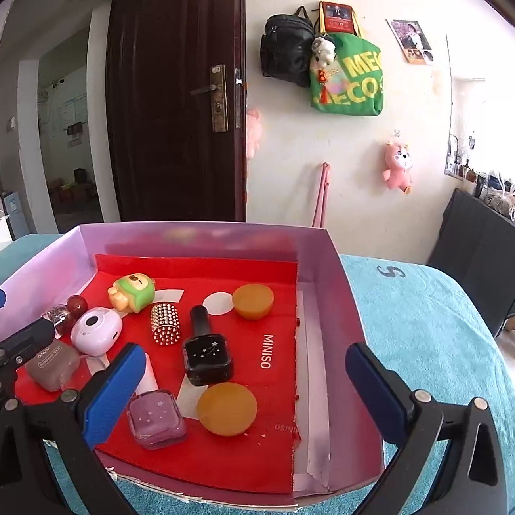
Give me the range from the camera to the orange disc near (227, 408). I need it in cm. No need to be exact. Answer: 13
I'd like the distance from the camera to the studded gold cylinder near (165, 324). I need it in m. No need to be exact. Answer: 0.19
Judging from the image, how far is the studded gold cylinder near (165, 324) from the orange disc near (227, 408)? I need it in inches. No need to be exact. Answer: 4
